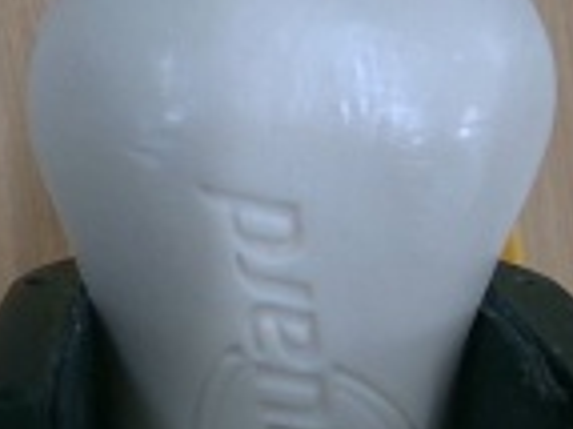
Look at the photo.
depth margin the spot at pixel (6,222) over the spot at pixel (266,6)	0.114 m
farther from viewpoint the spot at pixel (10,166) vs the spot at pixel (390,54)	The spot at pixel (10,166)
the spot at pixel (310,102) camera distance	0.075 m
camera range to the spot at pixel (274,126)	0.074 m
